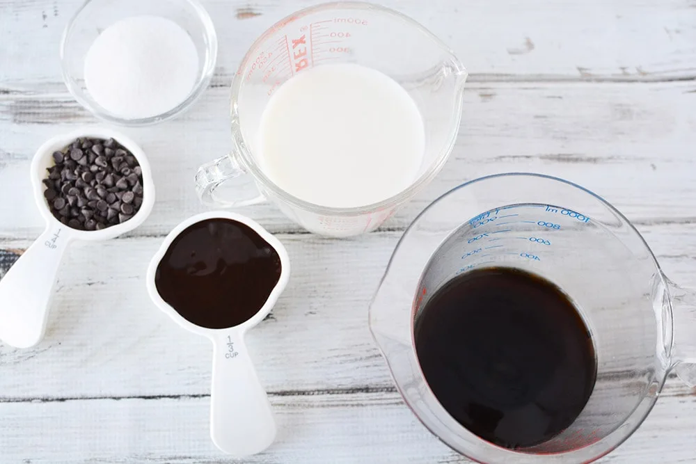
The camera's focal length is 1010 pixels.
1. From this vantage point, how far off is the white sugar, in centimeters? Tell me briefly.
Looks like 60.3 centimetres.
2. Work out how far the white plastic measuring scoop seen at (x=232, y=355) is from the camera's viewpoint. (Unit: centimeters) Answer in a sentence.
I'd estimate 55.5 centimetres.
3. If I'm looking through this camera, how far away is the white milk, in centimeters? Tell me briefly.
About 54.4 centimetres from the camera.
